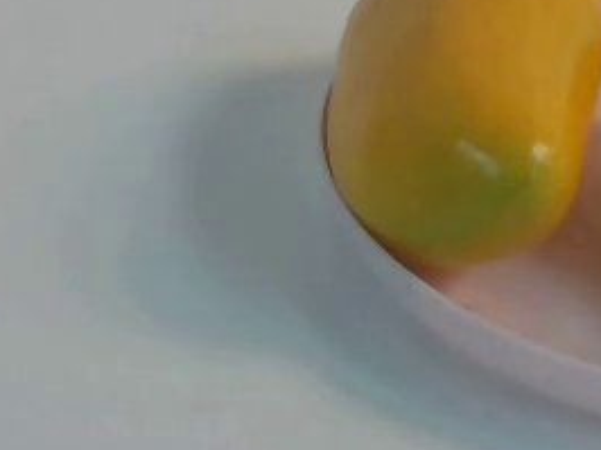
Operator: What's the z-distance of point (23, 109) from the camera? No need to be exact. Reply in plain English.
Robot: That's 39 centimetres.
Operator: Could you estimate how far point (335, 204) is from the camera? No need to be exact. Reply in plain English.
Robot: Roughly 33 centimetres.
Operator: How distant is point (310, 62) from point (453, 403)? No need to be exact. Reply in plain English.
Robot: Somewhere around 15 centimetres.
